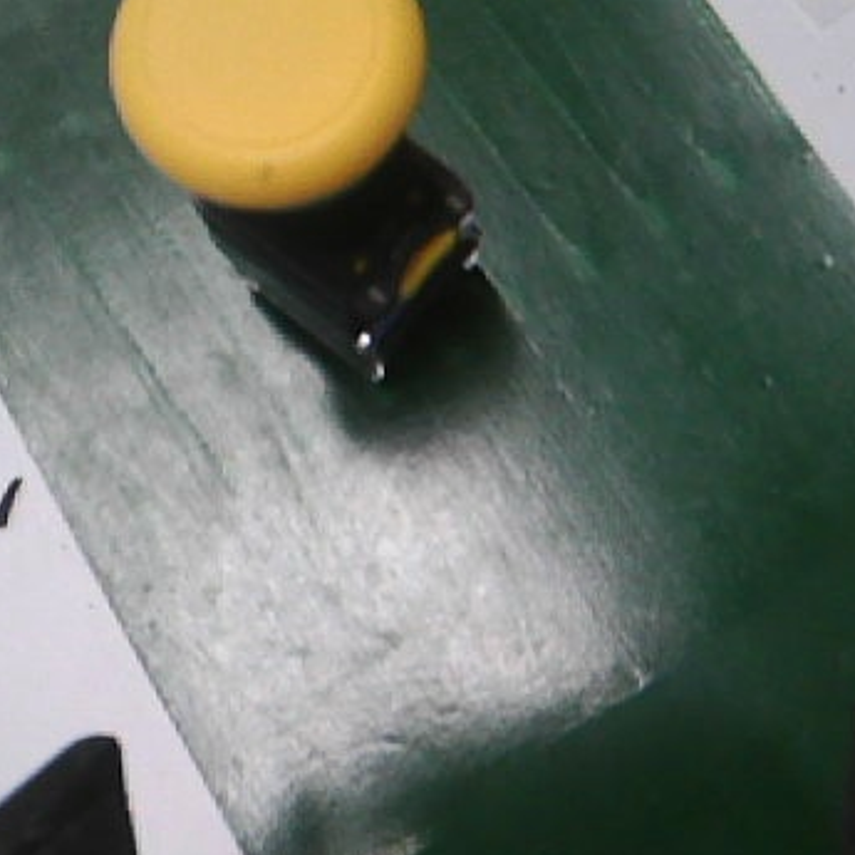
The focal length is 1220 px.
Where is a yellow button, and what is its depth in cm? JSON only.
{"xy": [268, 40], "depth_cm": 14.6}
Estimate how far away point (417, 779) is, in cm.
20.1
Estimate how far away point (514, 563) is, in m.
0.208
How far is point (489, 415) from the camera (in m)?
0.213
